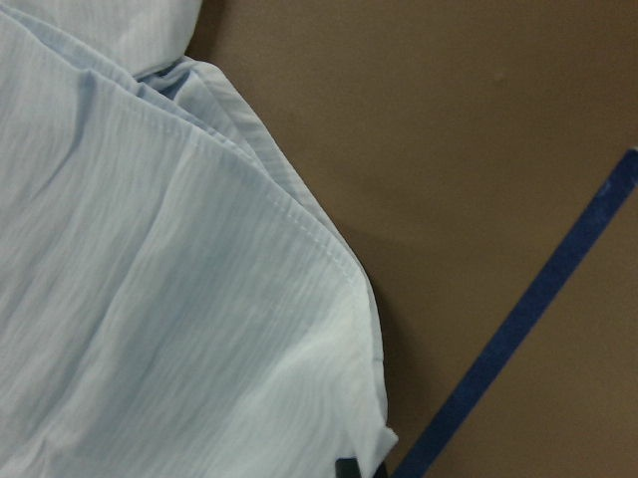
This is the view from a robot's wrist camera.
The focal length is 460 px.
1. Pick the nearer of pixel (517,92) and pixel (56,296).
Pixel (517,92), by the look of it.
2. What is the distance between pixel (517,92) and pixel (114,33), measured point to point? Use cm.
My estimate is 16.5 cm.
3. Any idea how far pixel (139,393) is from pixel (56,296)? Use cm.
5.8 cm
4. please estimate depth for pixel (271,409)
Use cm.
It's about 17.9 cm away.
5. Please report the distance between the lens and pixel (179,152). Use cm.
Maybe 19.0 cm.
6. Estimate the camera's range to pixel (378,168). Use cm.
Roughly 18.4 cm.
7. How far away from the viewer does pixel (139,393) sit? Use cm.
I'd estimate 19.9 cm.
